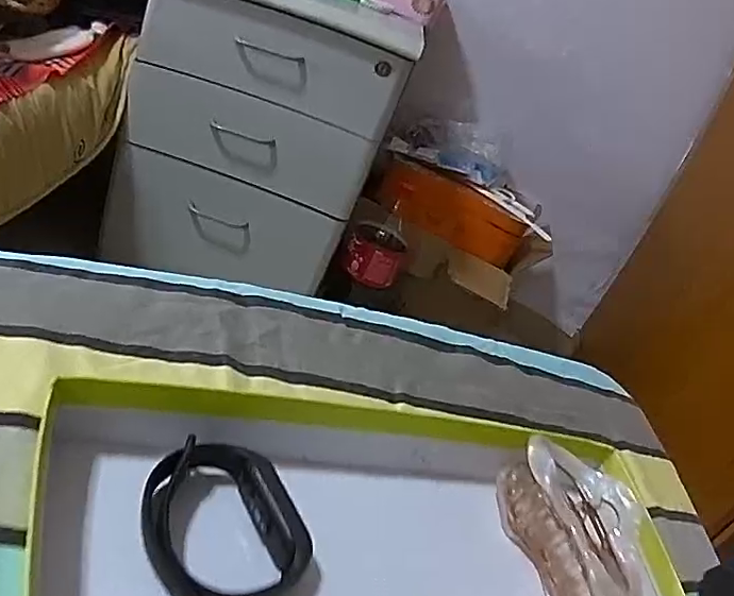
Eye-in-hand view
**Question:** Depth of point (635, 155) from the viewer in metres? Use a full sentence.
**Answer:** The distance between the lens and point (635, 155) is 1.353 meters.

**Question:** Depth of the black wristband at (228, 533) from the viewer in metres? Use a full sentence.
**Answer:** The distance between the lens and the black wristband at (228, 533) is 0.217 meters.

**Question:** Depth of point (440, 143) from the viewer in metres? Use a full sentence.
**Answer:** The distance between the lens and point (440, 143) is 1.294 meters.

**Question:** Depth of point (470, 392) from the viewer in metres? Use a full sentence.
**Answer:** The distance between the lens and point (470, 392) is 0.363 meters.

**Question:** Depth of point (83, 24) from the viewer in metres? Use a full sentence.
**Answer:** The distance between the lens and point (83, 24) is 0.924 meters.

